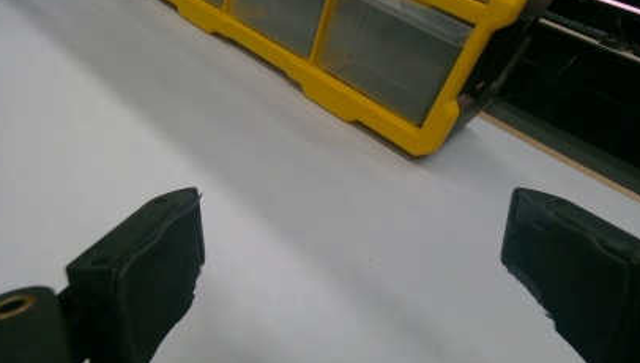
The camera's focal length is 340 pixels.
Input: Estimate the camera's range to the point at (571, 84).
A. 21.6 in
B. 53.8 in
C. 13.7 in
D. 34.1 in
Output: B
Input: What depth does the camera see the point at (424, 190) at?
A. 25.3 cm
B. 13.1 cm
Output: A
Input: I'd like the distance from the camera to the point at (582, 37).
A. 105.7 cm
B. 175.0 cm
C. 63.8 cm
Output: A
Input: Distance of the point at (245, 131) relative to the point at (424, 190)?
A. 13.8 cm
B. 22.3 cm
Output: A
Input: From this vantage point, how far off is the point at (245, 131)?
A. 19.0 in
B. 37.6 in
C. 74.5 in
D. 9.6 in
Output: D
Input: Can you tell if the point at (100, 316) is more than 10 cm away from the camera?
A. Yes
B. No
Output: B
